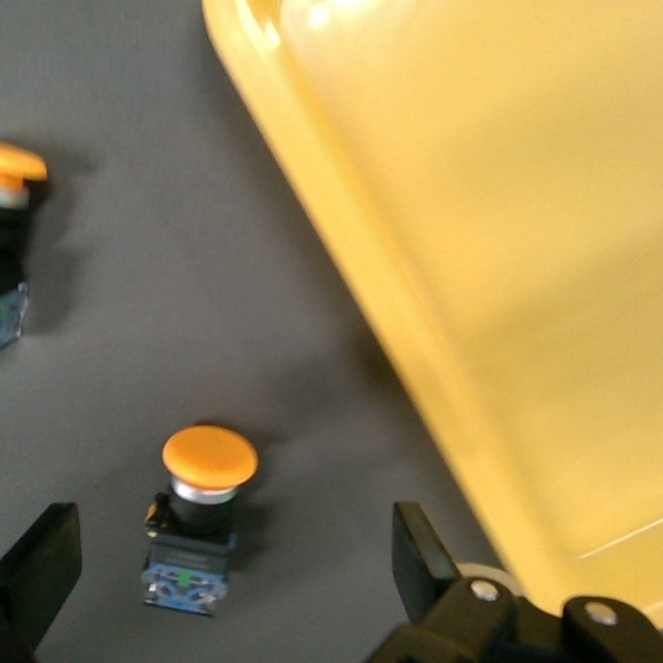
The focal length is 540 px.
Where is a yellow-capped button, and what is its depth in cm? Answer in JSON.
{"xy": [209, 456], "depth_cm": 22.7}
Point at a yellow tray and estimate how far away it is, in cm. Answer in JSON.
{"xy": [488, 159], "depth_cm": 20.8}
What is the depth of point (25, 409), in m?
0.239
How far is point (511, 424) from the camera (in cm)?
23.9
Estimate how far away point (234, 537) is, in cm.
23.8
